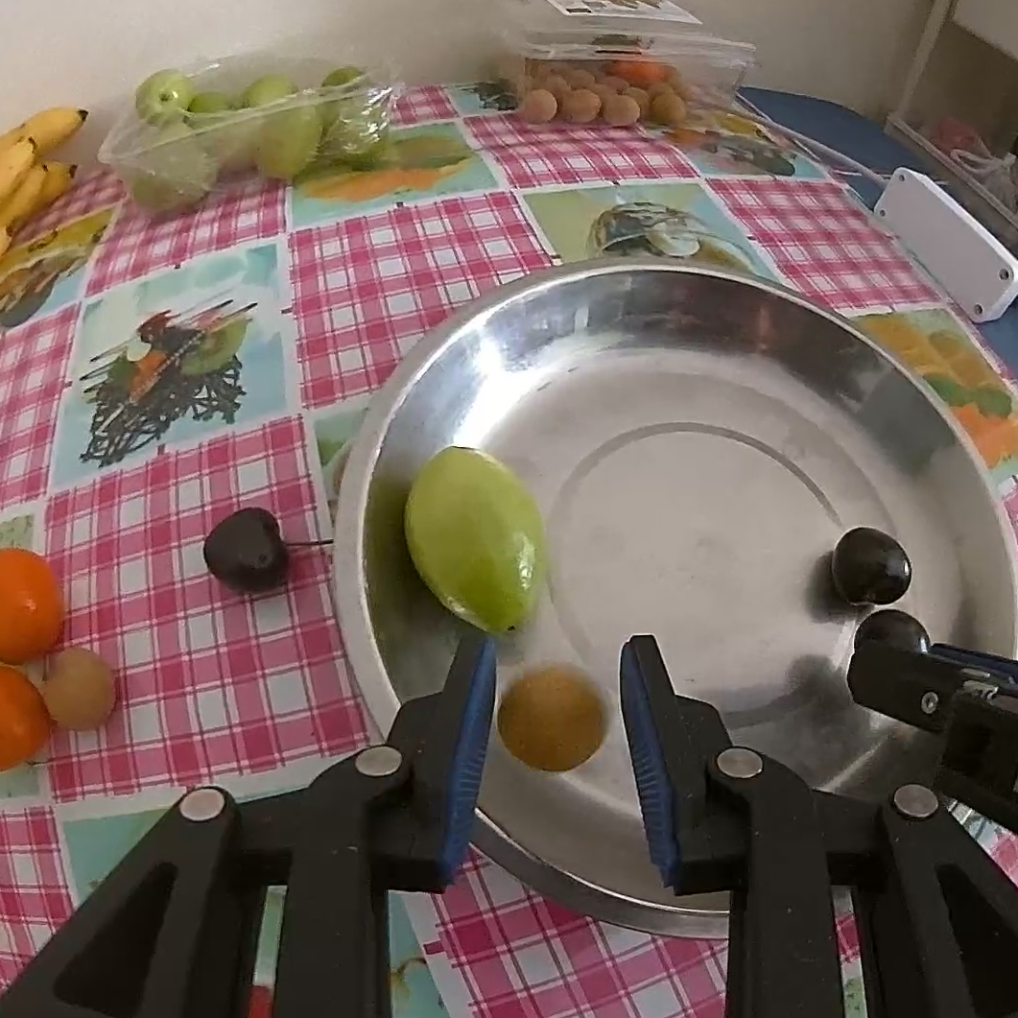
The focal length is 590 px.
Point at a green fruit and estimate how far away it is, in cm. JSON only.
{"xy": [474, 532], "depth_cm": 15.4}
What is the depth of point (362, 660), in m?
0.134
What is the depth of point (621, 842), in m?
0.136
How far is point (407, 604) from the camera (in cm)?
15.7
